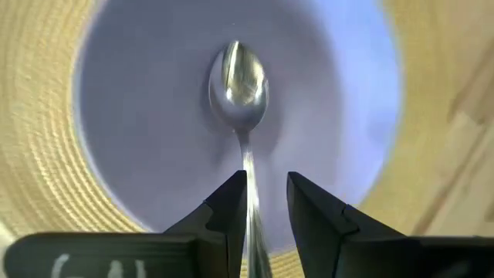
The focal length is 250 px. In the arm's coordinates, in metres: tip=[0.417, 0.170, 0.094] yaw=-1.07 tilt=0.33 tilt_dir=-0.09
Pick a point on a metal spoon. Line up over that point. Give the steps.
Metal spoon: at (239, 81)
Spot straight below the gripper: (240, 156)
Error right in the picture ≈ -0.002 m
Error up in the picture ≈ 0.057 m
Picture right, in the arm's axes = (cos(yaw), sin(yaw)) = (cos(-1.07), sin(-1.07)) = (0.480, -0.877)
Picture up, in the arm's axes = (-sin(yaw), cos(yaw)) = (0.877, 0.480)
Move = error right × picture right + error up × picture up = -0.002 × (0.480, -0.877) + 0.057 × (0.877, 0.480) = (0.049, 0.029) m
Target = tip + move = (0.417, 0.170) + (0.049, 0.029) = (0.466, 0.199) m
Distance to move = √(0.049² + 0.029²) = 0.057 m
Lined up before moving (within 0.02 m)? 0.057 ≥ 0.02, so no
